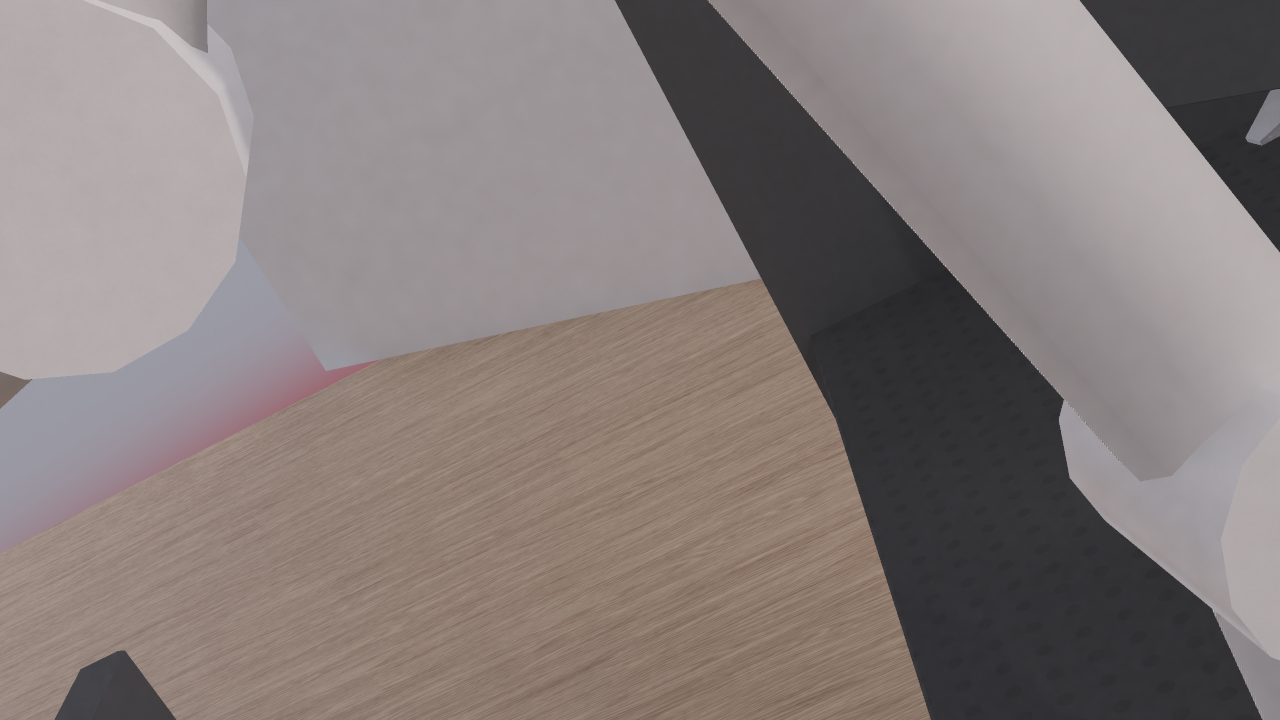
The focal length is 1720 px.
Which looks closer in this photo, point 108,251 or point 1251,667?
point 108,251

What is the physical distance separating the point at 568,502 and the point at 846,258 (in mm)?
2375

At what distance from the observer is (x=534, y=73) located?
13.213 feet

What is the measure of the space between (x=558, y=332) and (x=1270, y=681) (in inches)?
157.57

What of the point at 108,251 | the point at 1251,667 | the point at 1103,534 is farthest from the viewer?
the point at 1103,534

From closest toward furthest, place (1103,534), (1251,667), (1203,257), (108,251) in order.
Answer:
(108,251), (1203,257), (1251,667), (1103,534)

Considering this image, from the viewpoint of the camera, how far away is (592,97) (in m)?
3.976

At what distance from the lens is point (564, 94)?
13.177ft

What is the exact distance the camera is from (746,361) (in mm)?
3638

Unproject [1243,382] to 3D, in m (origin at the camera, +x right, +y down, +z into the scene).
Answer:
(0.133, 0.005, 0.379)

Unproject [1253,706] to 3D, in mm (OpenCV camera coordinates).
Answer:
(229, 129, 639)

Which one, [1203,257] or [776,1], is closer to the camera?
[776,1]

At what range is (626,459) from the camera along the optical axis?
3503mm

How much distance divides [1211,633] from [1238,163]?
453 millimetres

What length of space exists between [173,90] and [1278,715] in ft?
1.009

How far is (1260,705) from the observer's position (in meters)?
0.441

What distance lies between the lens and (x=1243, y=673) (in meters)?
0.445

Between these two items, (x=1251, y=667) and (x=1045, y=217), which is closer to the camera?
(x=1045, y=217)

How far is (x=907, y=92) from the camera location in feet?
1.146

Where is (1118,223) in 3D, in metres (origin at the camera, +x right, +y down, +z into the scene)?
(0.101, -0.029, 0.363)

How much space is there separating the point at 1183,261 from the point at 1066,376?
3.9 centimetres

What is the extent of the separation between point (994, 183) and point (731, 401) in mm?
3142

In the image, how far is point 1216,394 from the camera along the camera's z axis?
38.0 cm
